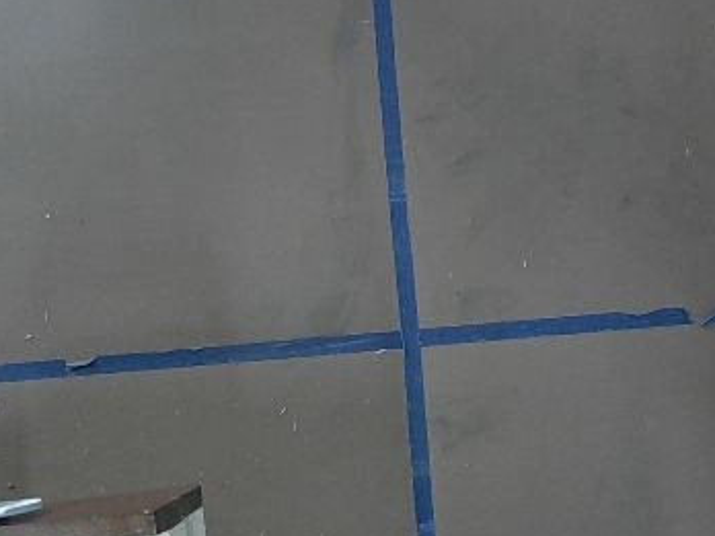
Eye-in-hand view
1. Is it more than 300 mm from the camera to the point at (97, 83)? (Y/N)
Y
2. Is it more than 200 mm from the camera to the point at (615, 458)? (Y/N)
Y
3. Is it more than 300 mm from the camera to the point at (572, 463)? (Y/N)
Y
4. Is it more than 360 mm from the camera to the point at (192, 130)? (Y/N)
Y
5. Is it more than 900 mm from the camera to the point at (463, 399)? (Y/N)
N
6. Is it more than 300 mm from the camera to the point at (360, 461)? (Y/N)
Y
